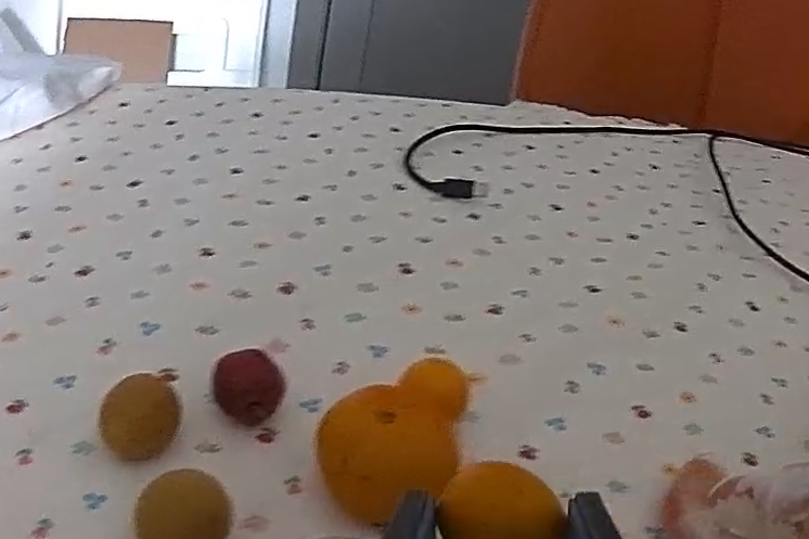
what depth is the red fruit at (247, 385) at
Use millimetres. A rough figure will do. Leave out the unit.
Answer: 249
width of the red fruit at (247, 385) (millimetres)? A rough figure will do. Leave out the unit.
Answer: 25
